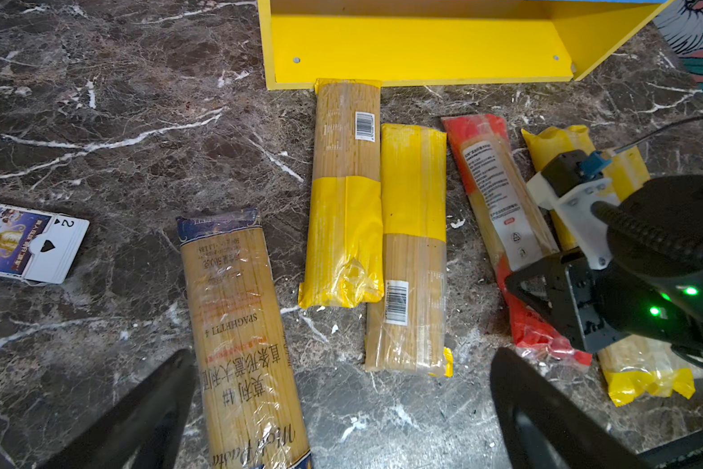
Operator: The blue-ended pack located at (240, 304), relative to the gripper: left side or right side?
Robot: left
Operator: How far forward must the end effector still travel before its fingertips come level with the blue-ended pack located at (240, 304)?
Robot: about 13.9 cm
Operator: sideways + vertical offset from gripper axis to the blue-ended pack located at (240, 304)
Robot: 9.1 cm to the left, then 12.1 cm down
